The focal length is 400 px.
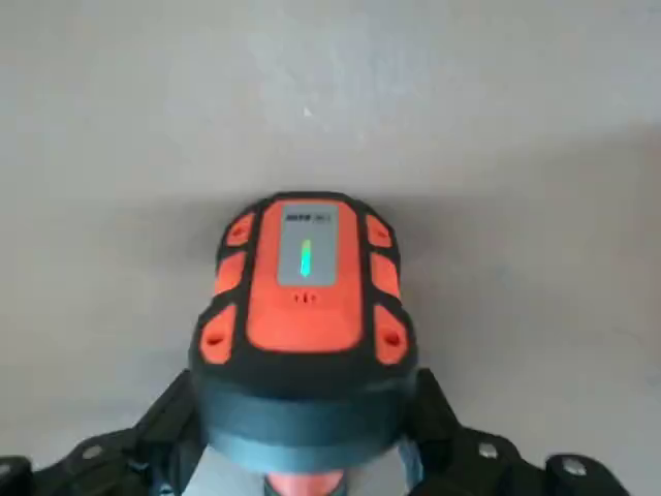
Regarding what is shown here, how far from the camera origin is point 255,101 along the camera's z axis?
17.3 centimetres

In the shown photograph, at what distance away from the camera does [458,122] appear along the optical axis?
178mm

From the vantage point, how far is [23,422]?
0.20 m

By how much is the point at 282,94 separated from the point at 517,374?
0.18m

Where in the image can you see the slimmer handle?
(305, 484)

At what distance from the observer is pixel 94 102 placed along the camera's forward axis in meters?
0.17

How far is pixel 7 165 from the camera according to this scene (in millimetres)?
175

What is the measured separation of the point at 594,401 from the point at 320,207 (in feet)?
0.60

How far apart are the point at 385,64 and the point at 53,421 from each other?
0.24 m

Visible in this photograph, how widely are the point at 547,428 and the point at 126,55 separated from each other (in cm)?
27.6

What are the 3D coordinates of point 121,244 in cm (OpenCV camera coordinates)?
(-9.9, -0.4, 18.5)

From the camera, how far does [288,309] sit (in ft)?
0.38

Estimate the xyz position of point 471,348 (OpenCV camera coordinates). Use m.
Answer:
(0.070, 0.049, 0.203)

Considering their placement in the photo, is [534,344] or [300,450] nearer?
[300,450]

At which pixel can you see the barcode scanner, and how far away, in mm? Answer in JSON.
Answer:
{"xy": [305, 320], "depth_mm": 112}

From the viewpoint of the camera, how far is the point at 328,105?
0.17m

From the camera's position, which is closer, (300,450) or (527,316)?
(300,450)

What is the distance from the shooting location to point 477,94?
176 mm

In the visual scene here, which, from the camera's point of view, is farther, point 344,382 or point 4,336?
point 4,336
